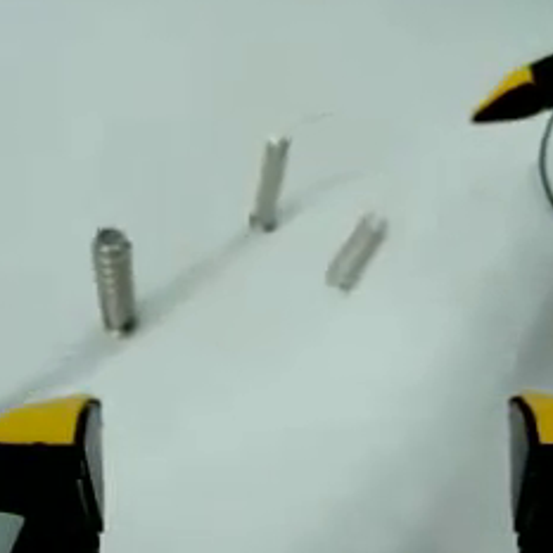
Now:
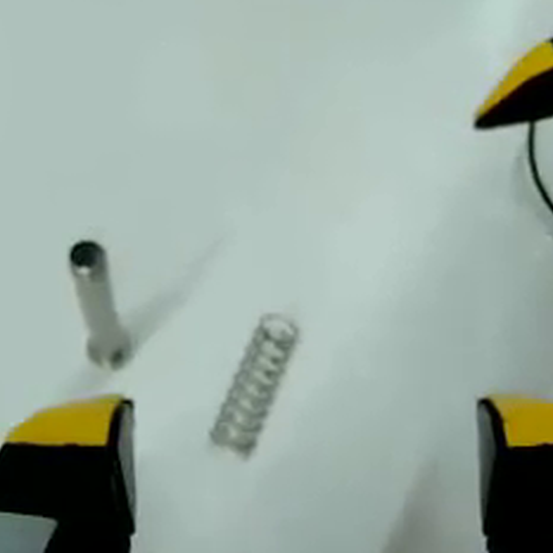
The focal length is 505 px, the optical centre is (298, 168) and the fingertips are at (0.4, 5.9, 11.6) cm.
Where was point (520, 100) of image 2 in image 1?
[503, 105]
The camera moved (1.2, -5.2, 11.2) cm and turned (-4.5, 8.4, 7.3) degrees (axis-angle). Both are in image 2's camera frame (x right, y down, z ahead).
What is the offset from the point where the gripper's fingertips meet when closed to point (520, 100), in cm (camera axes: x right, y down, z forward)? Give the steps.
Same point in image 1: (503, 105)
Lens distortion: too large to triangulate
Depth by eye ≈ 19.4 cm
Right of the camera ≈ 9.2 cm
Down from the camera ≈ -2.8 cm
Offset = (right, down, depth) − fingertips = (9.2, -2.8, 19.4) − (0.4, 5.9, 11.6) = (8.8, -8.7, 7.8) cm
Between the fingers? no
